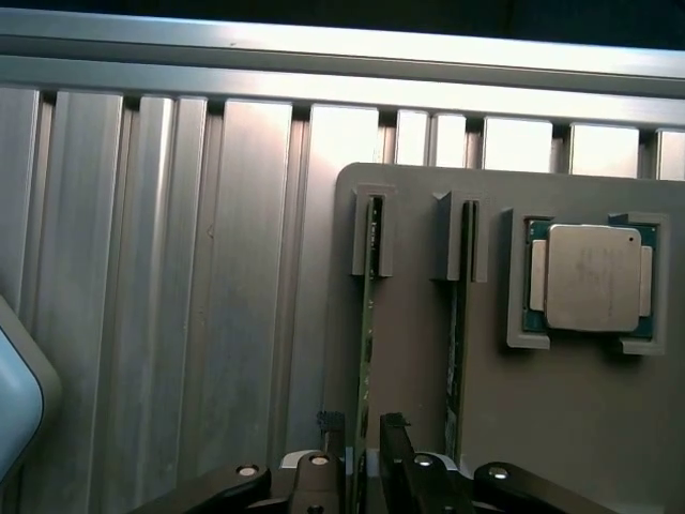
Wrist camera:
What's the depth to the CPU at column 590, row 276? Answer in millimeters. 168 mm
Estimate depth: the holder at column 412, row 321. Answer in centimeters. 18.3 cm
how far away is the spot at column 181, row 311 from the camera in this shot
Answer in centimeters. 19.2 cm
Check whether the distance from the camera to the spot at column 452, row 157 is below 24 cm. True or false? true
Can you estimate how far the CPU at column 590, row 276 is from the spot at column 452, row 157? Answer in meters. 0.077 m
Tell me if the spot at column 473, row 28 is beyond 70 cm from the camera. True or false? true
